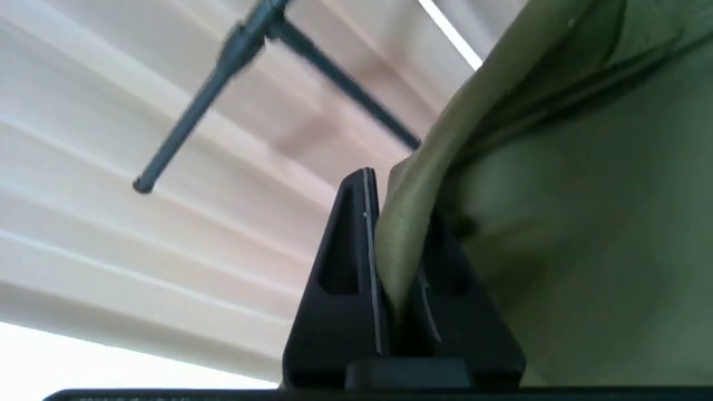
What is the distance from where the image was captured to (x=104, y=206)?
2.746ft

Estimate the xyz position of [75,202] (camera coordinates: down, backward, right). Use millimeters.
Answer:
(2, -813, -624)

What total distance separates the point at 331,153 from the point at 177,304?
2.284 ft

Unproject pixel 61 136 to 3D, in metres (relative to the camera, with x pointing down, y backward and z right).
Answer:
(-0.127, -0.705, -0.567)

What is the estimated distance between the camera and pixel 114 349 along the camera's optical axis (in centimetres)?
102.9

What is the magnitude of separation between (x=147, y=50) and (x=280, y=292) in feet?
2.58

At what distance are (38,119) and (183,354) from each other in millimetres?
923

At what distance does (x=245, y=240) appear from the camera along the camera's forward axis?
977 mm

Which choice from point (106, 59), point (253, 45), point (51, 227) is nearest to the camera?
point (253, 45)

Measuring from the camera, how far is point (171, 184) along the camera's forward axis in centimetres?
81.5

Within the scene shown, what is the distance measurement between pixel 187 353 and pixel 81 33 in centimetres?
108.4

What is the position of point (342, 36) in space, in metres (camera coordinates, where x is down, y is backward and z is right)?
(-0.293, -0.643, -0.017)

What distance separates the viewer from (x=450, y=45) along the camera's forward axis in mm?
646

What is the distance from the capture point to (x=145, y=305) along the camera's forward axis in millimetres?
1077

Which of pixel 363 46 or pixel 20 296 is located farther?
pixel 20 296

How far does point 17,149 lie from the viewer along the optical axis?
70.2 centimetres

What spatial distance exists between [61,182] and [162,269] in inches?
13.21

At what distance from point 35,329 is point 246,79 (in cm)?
79.9

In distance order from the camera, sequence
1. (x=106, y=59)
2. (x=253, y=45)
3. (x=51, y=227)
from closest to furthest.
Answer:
1. (x=253, y=45)
2. (x=106, y=59)
3. (x=51, y=227)

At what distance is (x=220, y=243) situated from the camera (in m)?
0.98

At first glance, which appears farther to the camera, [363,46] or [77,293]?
[77,293]

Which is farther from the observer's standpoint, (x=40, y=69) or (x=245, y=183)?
(x=245, y=183)

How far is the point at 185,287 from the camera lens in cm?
104.9
